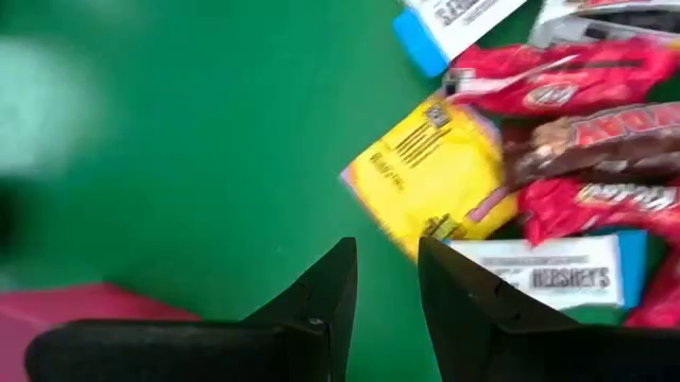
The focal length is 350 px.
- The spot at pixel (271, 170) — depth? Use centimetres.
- Close to 21.1 centimetres.
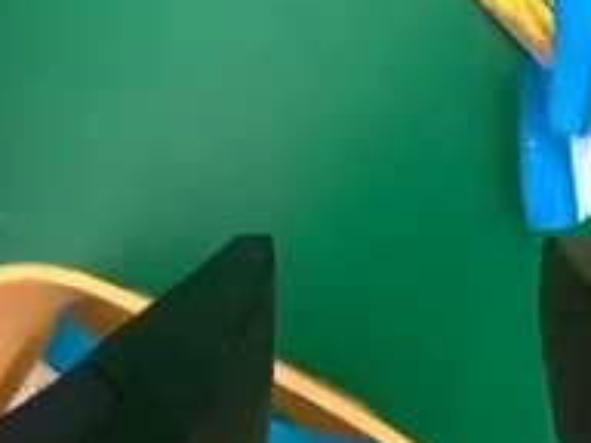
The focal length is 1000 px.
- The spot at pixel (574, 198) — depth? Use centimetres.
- Close to 19.8 centimetres.
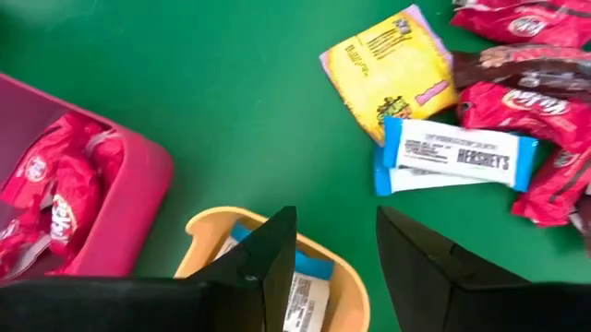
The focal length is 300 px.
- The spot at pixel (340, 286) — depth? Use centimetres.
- Close to 17.7 centimetres.
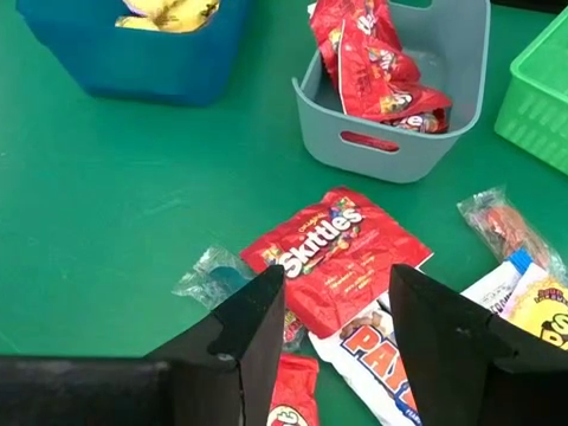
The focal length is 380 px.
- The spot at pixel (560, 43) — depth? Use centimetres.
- Close to 28.2 centimetres.
